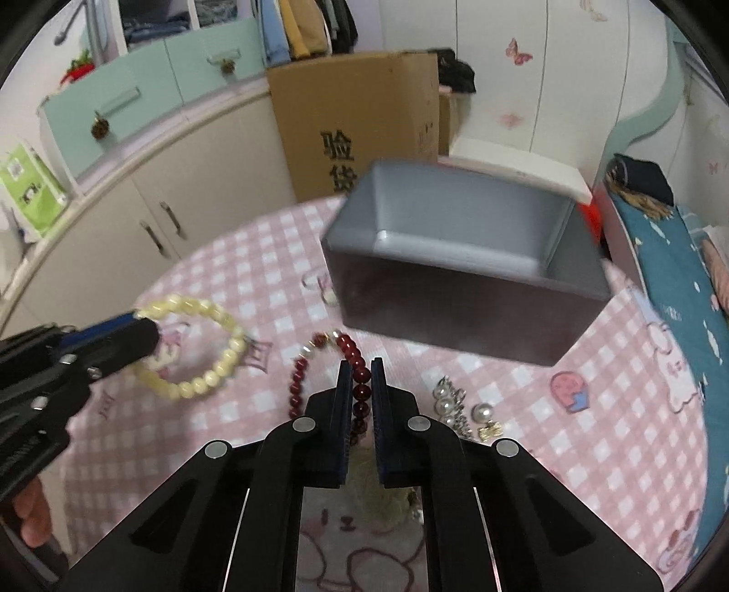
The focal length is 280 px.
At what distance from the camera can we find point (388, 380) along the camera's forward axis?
0.155 metres

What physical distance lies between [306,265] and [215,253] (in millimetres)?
104

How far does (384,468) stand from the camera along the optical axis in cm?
6.6

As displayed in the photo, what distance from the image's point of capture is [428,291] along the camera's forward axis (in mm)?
127

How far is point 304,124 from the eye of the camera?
28.72 inches

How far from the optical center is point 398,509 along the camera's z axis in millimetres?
103

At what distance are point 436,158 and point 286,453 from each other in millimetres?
1072

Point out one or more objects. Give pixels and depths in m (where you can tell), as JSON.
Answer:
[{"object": "open grey box", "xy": [460, 269], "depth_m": 0.110}, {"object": "small brooch", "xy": [460, 410], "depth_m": 0.137}, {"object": "blue cover", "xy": [675, 283]}, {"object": "pink checked tablecloth", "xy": [592, 433]}, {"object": "dark red bead bracelet", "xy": [360, 387]}]

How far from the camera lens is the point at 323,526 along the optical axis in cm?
10.8

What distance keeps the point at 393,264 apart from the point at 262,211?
0.898 metres

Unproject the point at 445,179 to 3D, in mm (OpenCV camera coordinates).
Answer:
(58, -84, 171)

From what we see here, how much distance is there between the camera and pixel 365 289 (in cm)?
14.2

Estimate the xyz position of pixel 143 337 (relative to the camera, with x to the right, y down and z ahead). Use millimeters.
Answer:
(-98, 15, 100)

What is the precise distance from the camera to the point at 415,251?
21.3 cm

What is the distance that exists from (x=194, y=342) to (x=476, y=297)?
0.627 ft

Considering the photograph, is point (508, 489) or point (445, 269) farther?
point (445, 269)

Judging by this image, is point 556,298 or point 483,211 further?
point 483,211

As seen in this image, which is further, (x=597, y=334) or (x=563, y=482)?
(x=597, y=334)
